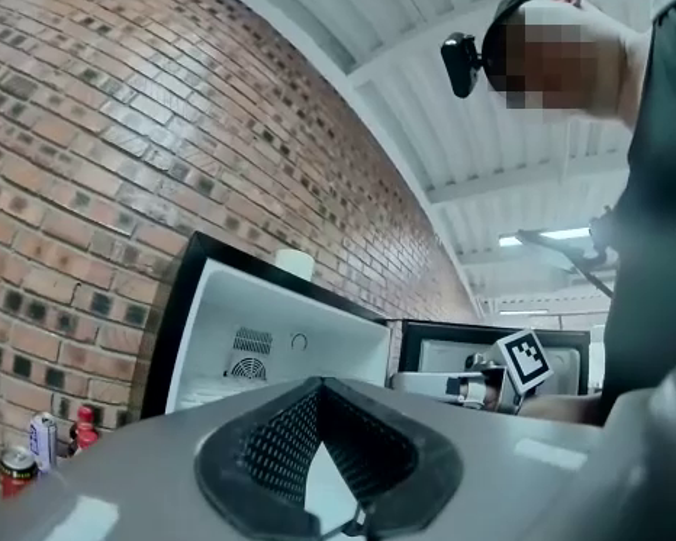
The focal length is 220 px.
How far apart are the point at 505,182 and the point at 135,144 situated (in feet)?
8.808

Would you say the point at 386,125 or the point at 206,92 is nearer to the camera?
the point at 206,92

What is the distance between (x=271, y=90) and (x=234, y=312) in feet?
2.754

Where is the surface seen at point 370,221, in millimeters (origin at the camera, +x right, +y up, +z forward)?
(175, 263, 1153)

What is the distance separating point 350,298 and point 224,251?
2.561 feet

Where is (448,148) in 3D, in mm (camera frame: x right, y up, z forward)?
(1013, 1094, 1750)

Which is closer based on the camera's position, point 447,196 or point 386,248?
point 386,248

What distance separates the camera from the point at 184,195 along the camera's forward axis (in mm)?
458

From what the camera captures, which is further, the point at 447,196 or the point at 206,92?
the point at 447,196

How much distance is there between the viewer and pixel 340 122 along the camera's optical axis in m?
1.029

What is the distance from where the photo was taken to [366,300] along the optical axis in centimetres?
105.3

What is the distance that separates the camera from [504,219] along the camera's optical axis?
245.4 centimetres

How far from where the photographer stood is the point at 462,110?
1384 millimetres

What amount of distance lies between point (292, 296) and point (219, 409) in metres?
0.206

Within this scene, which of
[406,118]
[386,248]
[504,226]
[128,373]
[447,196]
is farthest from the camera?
[504,226]

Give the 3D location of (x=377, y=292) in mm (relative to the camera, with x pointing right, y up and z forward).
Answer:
(211, -114, 1149)

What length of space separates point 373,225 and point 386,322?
817mm

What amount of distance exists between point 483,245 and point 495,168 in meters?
1.598

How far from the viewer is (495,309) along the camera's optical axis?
441.3 cm

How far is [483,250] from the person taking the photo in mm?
3240

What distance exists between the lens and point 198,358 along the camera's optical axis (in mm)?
337

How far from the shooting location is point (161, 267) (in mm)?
407

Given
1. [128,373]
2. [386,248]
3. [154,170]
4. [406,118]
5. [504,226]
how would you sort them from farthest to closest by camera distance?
[504,226]
[406,118]
[386,248]
[154,170]
[128,373]
